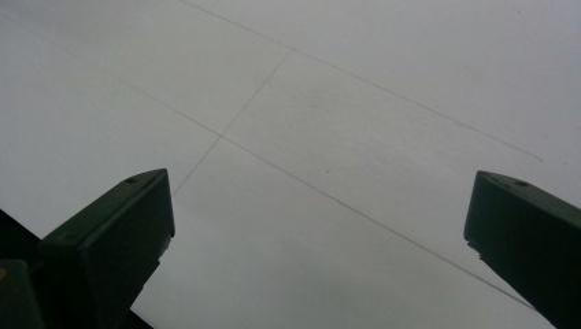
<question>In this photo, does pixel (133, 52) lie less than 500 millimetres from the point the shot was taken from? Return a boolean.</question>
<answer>True</answer>
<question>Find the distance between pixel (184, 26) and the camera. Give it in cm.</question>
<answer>24.5 centimetres</answer>
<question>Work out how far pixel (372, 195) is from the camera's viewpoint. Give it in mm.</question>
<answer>184 millimetres</answer>
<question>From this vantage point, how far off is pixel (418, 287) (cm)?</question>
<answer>16.1 centimetres</answer>
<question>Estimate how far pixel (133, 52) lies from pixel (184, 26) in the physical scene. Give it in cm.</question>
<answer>4.6 centimetres</answer>
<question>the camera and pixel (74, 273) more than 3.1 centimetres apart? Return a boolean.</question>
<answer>True</answer>
